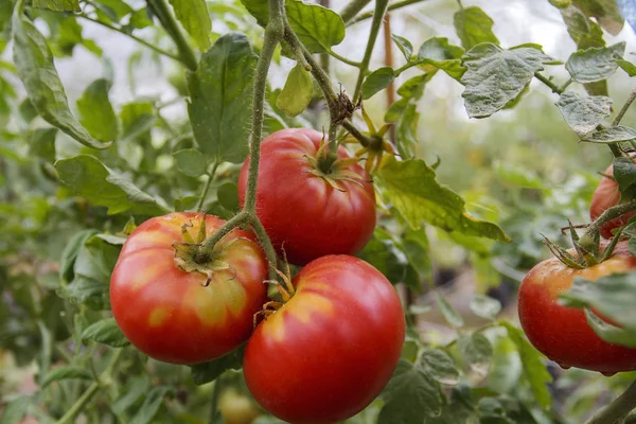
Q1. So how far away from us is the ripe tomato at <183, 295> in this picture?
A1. Its depth is about 438 mm.

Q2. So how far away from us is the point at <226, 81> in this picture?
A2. Its depth is about 540 mm.

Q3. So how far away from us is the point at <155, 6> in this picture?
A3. Its depth is about 620 mm.

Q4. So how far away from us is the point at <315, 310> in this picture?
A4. Its depth is about 433 mm.

